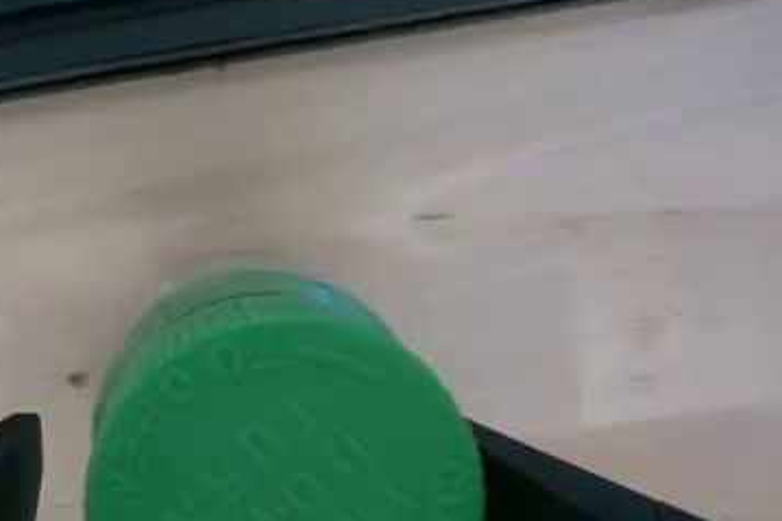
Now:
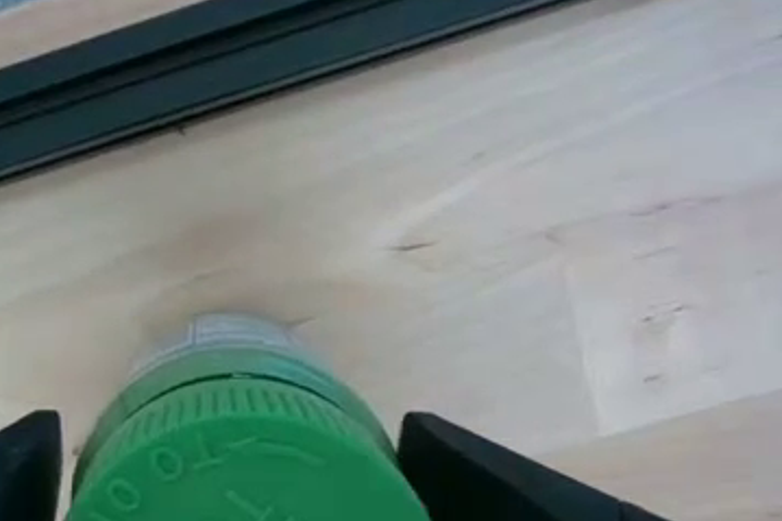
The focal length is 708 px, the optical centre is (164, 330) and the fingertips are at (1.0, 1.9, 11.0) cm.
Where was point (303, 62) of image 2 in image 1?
[356, 12]
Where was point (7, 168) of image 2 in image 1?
[44, 76]
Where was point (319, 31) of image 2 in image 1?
out of view
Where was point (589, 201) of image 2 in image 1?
[606, 198]
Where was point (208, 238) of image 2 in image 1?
[232, 181]
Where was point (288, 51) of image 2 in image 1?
out of view
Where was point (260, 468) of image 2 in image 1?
[319, 376]
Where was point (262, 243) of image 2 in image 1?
[286, 193]
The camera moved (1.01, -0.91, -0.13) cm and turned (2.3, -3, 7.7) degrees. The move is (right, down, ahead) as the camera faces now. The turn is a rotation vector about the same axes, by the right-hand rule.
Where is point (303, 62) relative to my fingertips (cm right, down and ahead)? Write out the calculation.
In image 1: (356, 12)
Lens distortion: small
Corrected for the turn = (356, 12) rotated by (-2.3, 3, -7.7) degrees = (350, 16)
Shift in x = 350 - 303 = 47 px
Pixels from centre = 350 - 164 = 186 px
Depth = (focal length * move right - pixels from centre * move ahead) / shift = (708 * 1.01 - 186 * (-0.13)) / 47 = (715.08 - (-24.18)) / 47 = 739.26 / 47 = 15.7 cm
Right of the camera = (x - centre x) * depth / focal length = (303 - 164) * 15.7 / 708 = 3.1 cm
Down from the camera = (y - centre y) * depth / focal length = (62 - 330) * 15.7 / 708 = -5.9 cm
From the fingertips = (right, down, depth) - fingertips = (3.1, -5.9, 15.7) - (1.0, 1.9, 11.0) = (2.1, -7.8, 4.7) cm
Between the fingers? no
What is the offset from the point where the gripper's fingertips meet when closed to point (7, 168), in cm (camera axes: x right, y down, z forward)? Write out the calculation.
In image 1: (44, 76)
Lens distortion: small
Corrected for the turn = (44, 76) rotated by (-2.3, 3, -7.7) degrees = (53, 125)
Shift in x = 53 - 7 = 46 px
Pixels from centre = 53 - 164 = -111 px
Depth = (focal length * move right - pixels from centre * move ahead) / shift = (708 * 1.01 - (-111) * (-0.13)) / 46 = (715.08 - 14.43) / 46 = 700.65 / 46 = 15.2 cm
Right of the camera = (x - centre x) * depth / focal length = (7 - 164) * 15.2 / 708 = -3.4 cm
Down from the camera = (y - centre y) * depth / focal length = (168 - 330) * 15.2 / 708 = -3.5 cm
From the fingertips = (right, down, depth) - fingertips = (-3.4, -3.5, 15.2) - (1.0, 1.9, 11.0) = (-4.4, -5.4, 4.2) cm
Between the fingers? no
